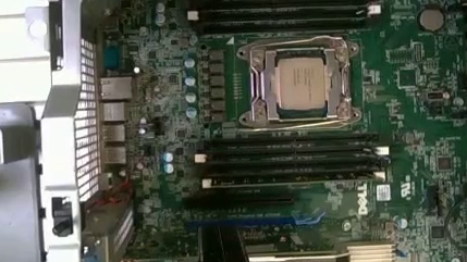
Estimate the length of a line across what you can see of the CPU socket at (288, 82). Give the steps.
True size: about 8.2 cm
Edges: (250, 84), (349, 81)
Size in pixels = sqrt((349 - 250)^2 + (84 - 81)^2) = 99 px
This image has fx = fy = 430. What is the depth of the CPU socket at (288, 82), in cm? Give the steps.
Depth = focal length * true size / size in pixels = 430 * 8.2 / 99 = 35.6 cm
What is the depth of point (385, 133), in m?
0.357
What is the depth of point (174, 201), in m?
0.361
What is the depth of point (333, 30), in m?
0.358
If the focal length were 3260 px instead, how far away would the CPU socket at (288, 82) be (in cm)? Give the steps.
Depth = focal length * true size / size in pixels = 3260 * 8.2 / 99 = 270.0 cm
